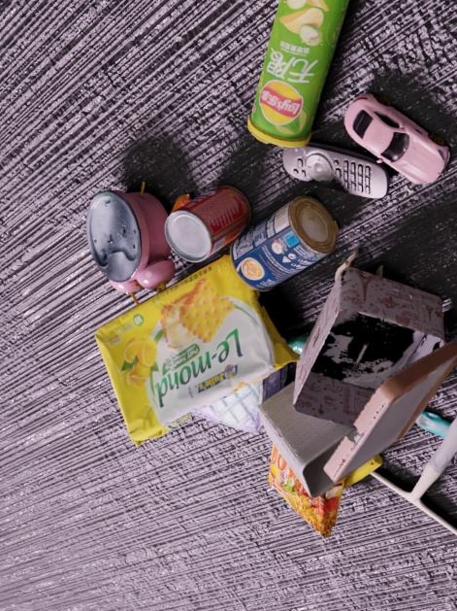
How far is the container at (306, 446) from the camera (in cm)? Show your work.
Edges: (270, 396), (332, 486)
Actual size across the view ≈ 13.7 cm
Size in the image = sqrt((332 - 270)^2 + (486 - 396)^2) = 109 px
Focal length ≈ 890 px
Distance from the camera = focal length * actual size / size in the image = 890 * 13.7 / 109 = 111.9 cm
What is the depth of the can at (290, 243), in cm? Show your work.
Edges: (239, 275), (330, 213)
Actual size across the view ≈ 12.9 cm
Size in the image = sqrt((330 - 239)^2 + (275 - 213)^2) = 110 px
Distance from the camera = focal length * actual size / size in the image = 890 * 12.9 / 110 = 104.4 cm
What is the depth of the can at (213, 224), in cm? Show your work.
Edges: (165, 221), (249, 221)
Actual size across the view ≈ 10.0 cm
Size in the image = 249 - 165 = 84 px
Distance from the camera = focal length * actual size / size in the image = 890 * 10.0 / 84 = 106.0 cm
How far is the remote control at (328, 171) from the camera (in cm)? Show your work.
Edges: (281, 154), (388, 182)
Actual size across the view ≈ 12.3 cm
Size in the image = sqrt((388 - 281)^2 + (182 - 154)^2) = 111 px
Distance from the camera = focal length * actual size / size in the image = 890 * 12.3 / 111 = 98.6 cm
